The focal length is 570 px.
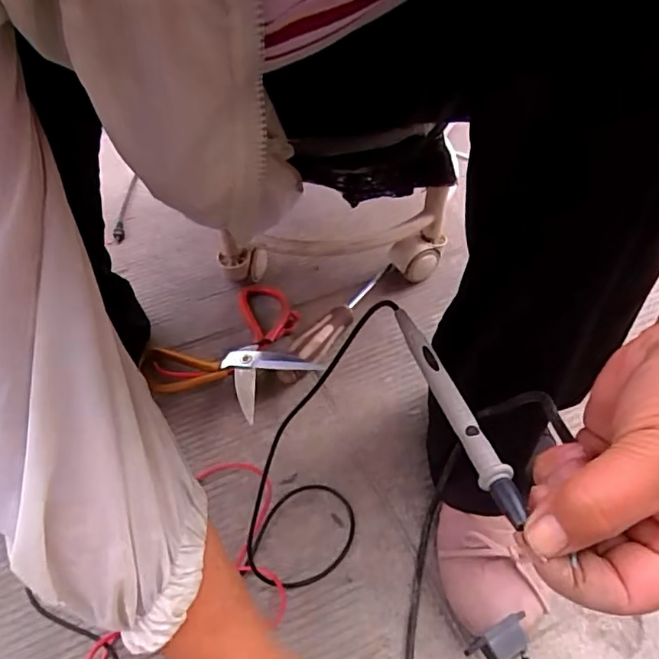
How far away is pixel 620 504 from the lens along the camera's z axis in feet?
0.638

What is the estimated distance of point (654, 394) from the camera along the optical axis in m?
0.206

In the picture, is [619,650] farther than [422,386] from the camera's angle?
No

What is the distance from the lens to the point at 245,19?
0.732ft

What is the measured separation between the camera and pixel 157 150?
0.243m

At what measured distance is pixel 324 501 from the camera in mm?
502

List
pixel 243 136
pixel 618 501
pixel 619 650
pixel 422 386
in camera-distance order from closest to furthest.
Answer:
pixel 618 501, pixel 243 136, pixel 619 650, pixel 422 386

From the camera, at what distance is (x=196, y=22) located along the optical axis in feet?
0.694

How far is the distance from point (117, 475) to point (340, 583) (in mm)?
274

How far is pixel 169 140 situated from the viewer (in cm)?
24.2

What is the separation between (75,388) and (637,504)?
21.7 centimetres

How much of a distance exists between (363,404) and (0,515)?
37.1 cm

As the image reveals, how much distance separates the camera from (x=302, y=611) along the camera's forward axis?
43.7 cm

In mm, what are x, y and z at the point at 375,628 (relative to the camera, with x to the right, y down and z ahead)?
(36, 230, 436)

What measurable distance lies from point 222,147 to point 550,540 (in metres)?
0.219

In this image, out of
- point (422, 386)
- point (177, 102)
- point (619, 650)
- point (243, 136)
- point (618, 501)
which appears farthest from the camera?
point (422, 386)

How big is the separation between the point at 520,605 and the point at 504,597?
0.014 meters

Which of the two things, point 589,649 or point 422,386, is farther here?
point 422,386

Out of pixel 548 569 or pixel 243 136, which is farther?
pixel 243 136

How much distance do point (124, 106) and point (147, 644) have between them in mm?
243

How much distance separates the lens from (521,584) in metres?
0.423

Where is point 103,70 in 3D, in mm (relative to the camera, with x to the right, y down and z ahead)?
(-81, -93, 204)

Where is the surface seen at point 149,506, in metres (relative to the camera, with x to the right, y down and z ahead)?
(-0.082, 0.080, 0.257)
